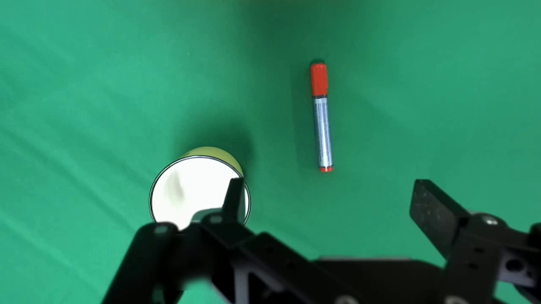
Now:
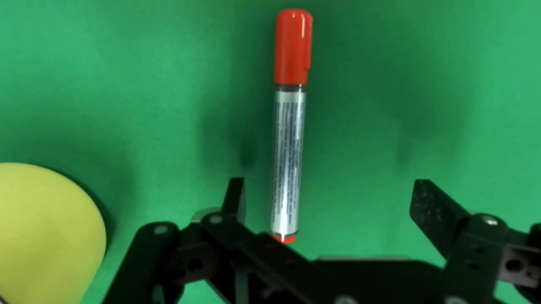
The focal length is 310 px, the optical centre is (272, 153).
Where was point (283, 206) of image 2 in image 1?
[324, 152]
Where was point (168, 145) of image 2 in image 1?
[267, 131]
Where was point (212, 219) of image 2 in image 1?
on the gripper
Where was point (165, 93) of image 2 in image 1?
[264, 107]
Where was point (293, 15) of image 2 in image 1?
[317, 66]
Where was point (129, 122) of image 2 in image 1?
[250, 123]
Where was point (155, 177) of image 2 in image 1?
[262, 147]
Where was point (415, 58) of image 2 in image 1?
[376, 74]
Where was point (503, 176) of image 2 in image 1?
[438, 126]
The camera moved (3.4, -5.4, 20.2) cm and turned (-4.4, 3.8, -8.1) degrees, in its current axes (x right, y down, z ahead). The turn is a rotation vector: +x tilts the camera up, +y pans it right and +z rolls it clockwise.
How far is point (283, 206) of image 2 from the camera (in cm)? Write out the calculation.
Match in image 1: (324, 152)
Lens distortion: small
Without the rotation = (324, 152) rotated by (4.4, -3.8, 8.1) degrees = (305, 134)
Parallax in y = 134 − 206 = -72 px
Pixels from centre = 134 − 153 = -19 px
Depth = (focal length × move down − pixels from centre × move ahead) / parallax = (310 × (-5.4) − (-19) × 20.2) / (-72) = (-1674 − (-383.8)) / (-72) = -1290.2 / (-72) = 17.9 cm
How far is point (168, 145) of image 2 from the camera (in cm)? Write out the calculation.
Match in image 1: (267, 131)
Lens distortion: small
Without the rotation = (267, 131) rotated by (4.4, -3.8, 8.1) degrees = (251, 105)
Parallax in x = 251 − 168 = 83 px
Pixels from centre = 251 − 272 = -21 px
Depth = (focal length × move right − pixels from centre × move ahead) / parallax = (310 × 3.4 − (-21) × 20.2) / 83 = (1054 − (-424.2)) / 83 = 1478.2 / 83 = 17.8 cm
